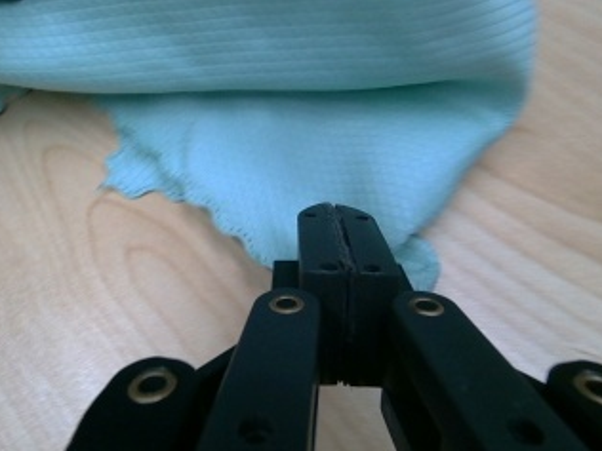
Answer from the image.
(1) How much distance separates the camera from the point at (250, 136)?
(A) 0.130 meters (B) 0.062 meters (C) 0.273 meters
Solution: (A)
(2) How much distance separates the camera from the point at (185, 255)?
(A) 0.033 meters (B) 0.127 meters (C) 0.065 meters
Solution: (B)
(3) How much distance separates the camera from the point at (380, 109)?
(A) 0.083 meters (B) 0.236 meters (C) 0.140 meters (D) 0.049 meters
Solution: (C)
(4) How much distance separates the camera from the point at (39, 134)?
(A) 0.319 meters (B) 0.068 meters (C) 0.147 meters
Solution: (C)
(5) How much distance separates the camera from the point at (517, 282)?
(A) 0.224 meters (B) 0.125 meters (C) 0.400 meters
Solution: (B)
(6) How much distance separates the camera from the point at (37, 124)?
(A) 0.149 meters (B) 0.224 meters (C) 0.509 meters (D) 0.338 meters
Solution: (A)
